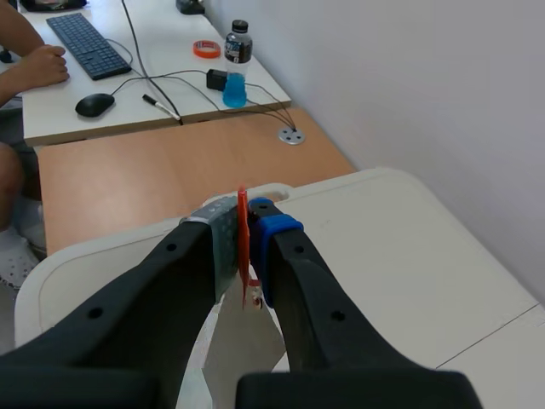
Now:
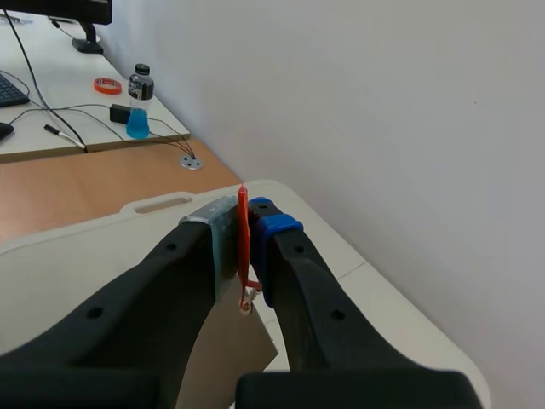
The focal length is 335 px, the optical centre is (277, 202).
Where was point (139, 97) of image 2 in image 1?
[235, 60]
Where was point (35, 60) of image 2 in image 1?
[139, 26]
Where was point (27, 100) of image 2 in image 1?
[129, 69]
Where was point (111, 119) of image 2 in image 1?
[208, 86]
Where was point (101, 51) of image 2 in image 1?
[203, 11]
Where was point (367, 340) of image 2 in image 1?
on the gripper
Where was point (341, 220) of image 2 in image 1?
[487, 224]
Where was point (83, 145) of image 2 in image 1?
[178, 116]
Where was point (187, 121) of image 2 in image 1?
[288, 86]
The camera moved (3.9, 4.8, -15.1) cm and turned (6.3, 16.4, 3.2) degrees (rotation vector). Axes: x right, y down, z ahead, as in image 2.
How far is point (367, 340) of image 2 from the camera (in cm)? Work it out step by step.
Match in image 1: it moves with the camera, so can't triangulate
Depth by eye ≈ 6.0 cm
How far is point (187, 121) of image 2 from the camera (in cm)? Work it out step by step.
Match in image 1: (288, 86)
Lens distortion: small
Without the rotation = (288, 86) rotated by (-6.3, -16.4, -3.2) degrees = (186, 125)
Parallax in y = 125 - 121 = 4 px, too small to triangulate
Depth by eye ≈ 119.2 cm
